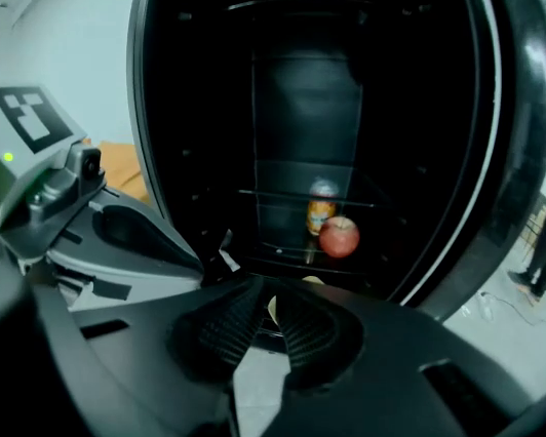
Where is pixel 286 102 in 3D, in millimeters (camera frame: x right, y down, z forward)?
(36, -276, 310)

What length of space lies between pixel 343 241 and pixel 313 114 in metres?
0.290

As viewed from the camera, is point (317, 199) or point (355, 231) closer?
point (317, 199)

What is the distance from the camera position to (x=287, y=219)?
481 mm

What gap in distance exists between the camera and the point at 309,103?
0.985ft

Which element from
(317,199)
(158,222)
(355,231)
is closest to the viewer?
(158,222)

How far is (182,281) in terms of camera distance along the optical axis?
9.4 cm

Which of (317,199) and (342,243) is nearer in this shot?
(317,199)

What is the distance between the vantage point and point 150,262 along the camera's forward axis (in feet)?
0.274

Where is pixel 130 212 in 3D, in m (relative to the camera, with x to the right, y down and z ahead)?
(-0.113, -0.002, 0.096)

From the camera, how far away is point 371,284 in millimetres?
237

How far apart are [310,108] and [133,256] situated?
405 millimetres

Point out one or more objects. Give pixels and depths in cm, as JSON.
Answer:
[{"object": "orange can", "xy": [321, 207], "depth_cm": 30.4}, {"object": "round red apple", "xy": [338, 237], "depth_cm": 26.1}]

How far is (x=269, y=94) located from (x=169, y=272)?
40.6 centimetres

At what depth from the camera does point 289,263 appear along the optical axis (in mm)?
291

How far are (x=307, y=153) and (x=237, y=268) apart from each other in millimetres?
330

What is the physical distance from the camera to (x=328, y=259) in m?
0.304

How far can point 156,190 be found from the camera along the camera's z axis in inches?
6.28
